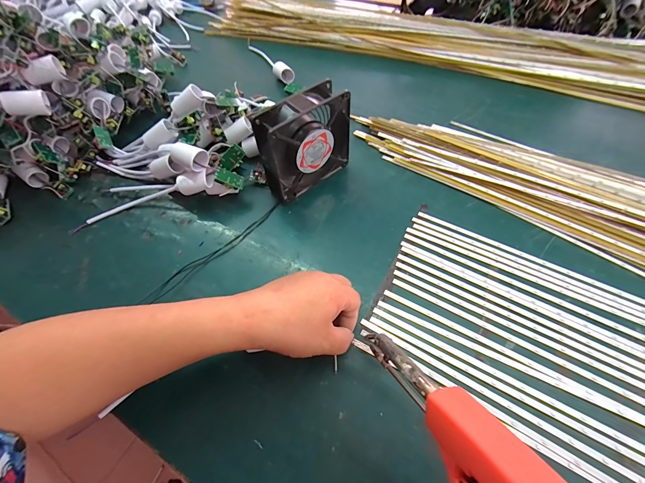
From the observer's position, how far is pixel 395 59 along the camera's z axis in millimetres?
613

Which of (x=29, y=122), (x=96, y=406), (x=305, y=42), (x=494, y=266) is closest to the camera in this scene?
(x=96, y=406)

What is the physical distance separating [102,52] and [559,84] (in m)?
0.762

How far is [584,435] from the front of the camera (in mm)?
262

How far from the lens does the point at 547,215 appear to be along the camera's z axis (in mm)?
378

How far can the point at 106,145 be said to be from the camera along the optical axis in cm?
46.3

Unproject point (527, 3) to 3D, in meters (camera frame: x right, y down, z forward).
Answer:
(0.424, -0.495, 0.624)

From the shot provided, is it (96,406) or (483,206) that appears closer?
(96,406)

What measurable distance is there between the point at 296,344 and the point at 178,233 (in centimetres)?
25.2

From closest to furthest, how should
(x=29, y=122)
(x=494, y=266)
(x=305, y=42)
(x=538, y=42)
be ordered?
1. (x=494, y=266)
2. (x=29, y=122)
3. (x=538, y=42)
4. (x=305, y=42)

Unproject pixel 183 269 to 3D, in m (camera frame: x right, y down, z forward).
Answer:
(-0.172, 0.034, 0.372)

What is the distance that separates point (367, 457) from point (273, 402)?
0.096 metres

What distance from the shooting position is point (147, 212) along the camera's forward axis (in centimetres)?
42.4

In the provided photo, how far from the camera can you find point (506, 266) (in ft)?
1.148

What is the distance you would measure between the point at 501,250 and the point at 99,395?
0.422m

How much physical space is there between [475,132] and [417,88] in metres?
0.151

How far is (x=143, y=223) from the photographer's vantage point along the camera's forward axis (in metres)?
0.415

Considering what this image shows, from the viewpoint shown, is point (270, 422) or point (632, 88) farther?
point (632, 88)

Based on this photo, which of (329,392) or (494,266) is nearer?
(329,392)

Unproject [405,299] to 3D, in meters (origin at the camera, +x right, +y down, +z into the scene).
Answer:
(0.093, 0.065, 0.337)

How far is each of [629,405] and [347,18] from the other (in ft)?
2.534

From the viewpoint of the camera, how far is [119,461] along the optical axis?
904 millimetres

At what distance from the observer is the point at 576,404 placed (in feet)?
0.899
